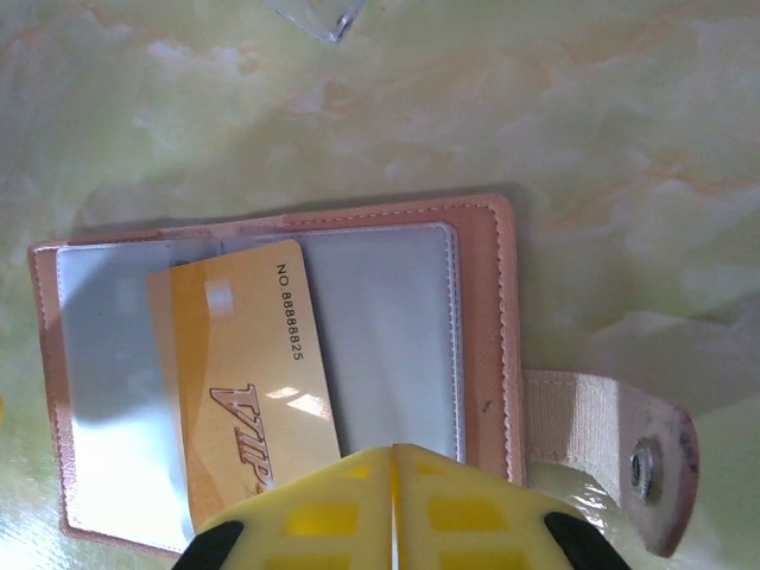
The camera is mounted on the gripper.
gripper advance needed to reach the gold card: 1.4 inches.
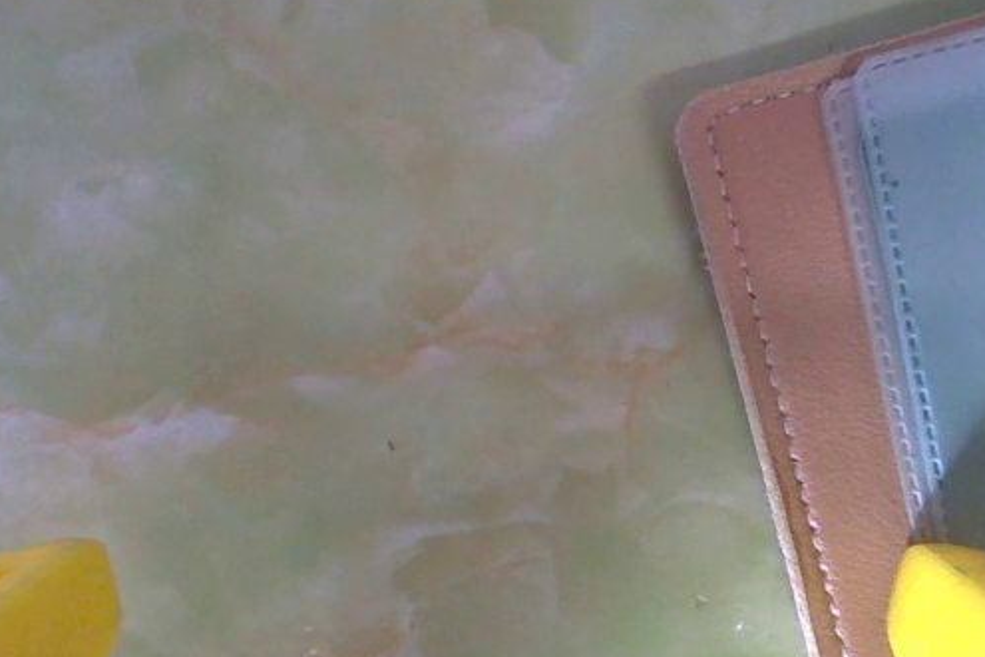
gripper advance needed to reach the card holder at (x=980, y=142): 0.7 inches.
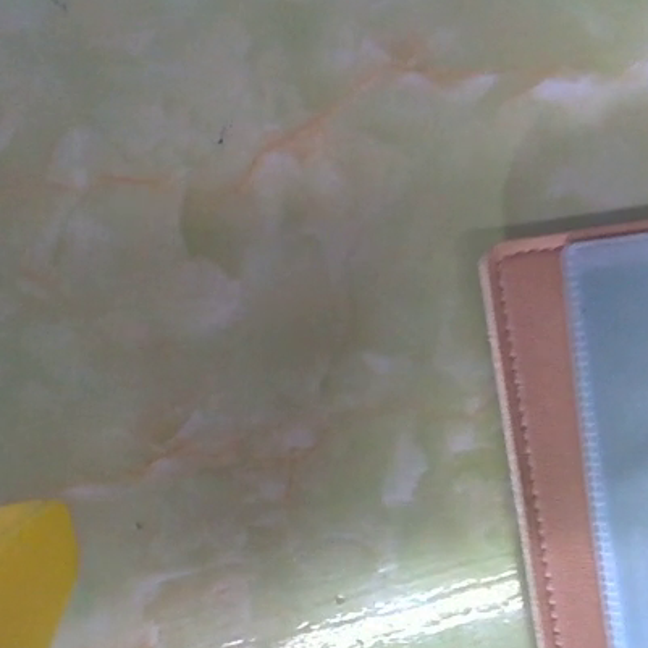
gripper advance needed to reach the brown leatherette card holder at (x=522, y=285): 2.1 inches.
